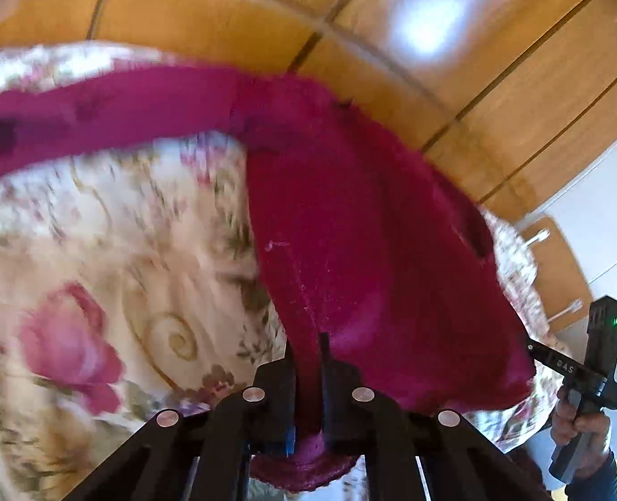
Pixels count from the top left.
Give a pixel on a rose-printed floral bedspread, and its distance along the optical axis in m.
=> 83,288, 0.12 m
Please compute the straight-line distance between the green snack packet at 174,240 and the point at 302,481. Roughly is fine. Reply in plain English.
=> I don't see a green snack packet.
